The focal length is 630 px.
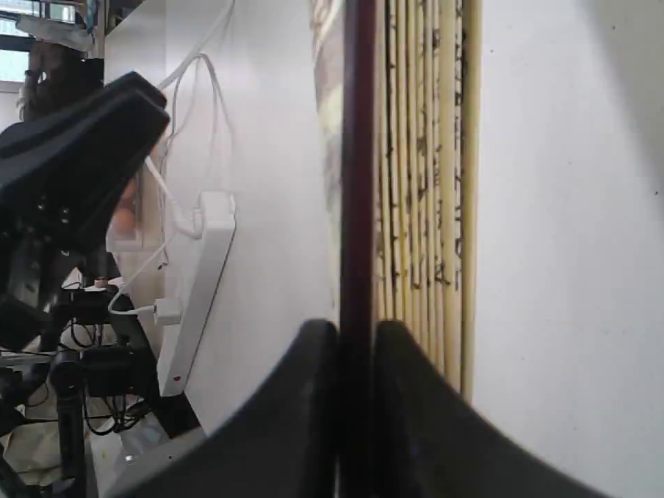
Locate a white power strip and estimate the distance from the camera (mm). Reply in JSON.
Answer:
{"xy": [200, 290], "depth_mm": 752}

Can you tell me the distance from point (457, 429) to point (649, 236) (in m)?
0.162

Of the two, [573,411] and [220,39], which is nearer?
[573,411]

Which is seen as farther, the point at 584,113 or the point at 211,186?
the point at 211,186

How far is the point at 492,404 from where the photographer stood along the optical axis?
0.952ft

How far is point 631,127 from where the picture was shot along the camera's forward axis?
0.699 feet

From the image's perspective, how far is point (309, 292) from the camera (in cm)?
49.2

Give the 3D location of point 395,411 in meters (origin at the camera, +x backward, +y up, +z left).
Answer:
(-0.083, -0.021, -0.008)

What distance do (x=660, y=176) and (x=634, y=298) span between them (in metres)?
0.043

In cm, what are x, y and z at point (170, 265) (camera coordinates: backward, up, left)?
(-88.5, -2.3, 22.4)

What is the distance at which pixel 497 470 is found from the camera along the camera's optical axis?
67 mm

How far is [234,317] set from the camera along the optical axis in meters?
0.693

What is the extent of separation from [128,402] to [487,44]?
128.3cm

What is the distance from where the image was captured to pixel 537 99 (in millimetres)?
255

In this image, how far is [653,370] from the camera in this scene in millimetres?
210

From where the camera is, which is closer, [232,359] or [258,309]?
[258,309]

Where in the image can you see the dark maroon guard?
(357, 172)

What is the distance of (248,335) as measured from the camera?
64.5 centimetres
